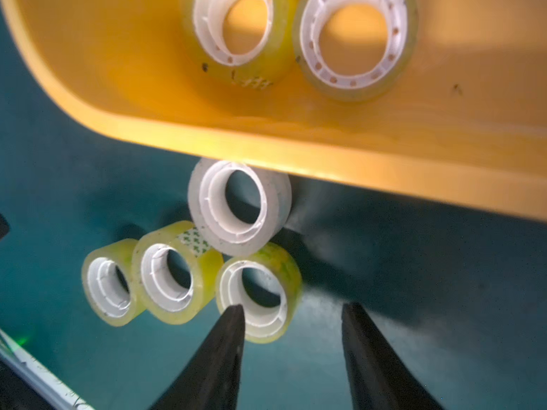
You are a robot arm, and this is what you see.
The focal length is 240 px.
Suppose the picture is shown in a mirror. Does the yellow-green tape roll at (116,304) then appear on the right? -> Yes
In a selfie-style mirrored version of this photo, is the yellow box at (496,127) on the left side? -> Yes
